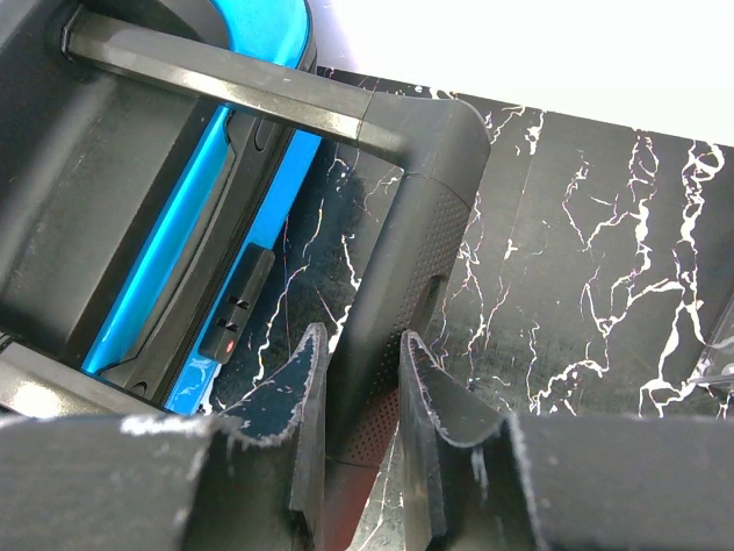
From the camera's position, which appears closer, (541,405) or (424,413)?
(424,413)

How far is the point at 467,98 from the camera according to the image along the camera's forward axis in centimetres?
39.6

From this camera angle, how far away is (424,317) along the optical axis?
14.6cm

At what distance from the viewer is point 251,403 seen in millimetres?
87

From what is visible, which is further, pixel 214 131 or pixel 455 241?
pixel 214 131

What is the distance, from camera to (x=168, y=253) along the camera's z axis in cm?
21.9

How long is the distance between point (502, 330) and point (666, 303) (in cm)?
12.1

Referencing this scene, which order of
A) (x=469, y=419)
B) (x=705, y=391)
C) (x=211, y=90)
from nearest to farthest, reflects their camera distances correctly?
(x=469, y=419) < (x=211, y=90) < (x=705, y=391)

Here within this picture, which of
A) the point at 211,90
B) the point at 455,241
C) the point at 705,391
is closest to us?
the point at 455,241

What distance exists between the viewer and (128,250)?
197mm

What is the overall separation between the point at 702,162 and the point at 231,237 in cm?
36.0

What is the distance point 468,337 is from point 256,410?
0.911ft

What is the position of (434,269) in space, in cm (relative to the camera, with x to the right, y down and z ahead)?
(2.2, -0.2, 14.6)

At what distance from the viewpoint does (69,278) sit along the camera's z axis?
18.5 cm

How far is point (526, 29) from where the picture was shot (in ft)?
1.04

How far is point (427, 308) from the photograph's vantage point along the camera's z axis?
14.7 centimetres

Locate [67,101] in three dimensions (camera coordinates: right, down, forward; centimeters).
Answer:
(-12.9, -7.5, 19.7)

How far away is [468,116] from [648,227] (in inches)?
10.47

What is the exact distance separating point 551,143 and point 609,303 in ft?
0.46

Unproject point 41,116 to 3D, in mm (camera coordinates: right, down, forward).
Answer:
(-136, -66, 189)

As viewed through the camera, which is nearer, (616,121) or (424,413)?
(424,413)

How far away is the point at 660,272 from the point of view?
335 mm

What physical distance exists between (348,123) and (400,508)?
26.8cm
